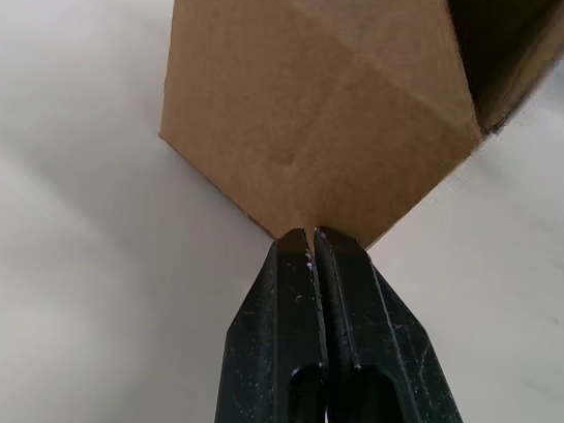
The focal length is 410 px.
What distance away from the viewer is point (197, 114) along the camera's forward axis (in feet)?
0.347

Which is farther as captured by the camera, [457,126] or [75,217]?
[75,217]

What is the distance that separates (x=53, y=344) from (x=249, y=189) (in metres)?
0.061

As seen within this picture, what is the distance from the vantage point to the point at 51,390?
0.089 m

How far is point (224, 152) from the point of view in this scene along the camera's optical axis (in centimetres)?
10.8

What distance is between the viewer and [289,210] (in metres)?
0.103

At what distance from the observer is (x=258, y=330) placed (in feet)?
0.210

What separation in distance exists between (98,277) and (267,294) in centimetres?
5.7

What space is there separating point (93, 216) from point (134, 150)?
26mm

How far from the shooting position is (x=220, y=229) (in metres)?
0.122

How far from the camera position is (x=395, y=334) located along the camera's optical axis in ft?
0.207

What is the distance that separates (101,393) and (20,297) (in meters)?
0.031

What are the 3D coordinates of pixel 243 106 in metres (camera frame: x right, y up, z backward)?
(-0.009, 0.024, -0.092)

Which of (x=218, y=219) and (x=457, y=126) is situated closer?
(x=457, y=126)

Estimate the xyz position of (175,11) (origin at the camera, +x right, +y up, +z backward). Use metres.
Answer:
(-0.024, 0.045, -0.090)

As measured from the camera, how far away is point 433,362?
61mm

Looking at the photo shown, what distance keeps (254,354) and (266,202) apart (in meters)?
0.054

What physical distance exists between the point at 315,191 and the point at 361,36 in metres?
0.035

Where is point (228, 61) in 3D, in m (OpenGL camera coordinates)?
(-0.012, 0.033, -0.088)

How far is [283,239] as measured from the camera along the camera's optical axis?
0.284 feet
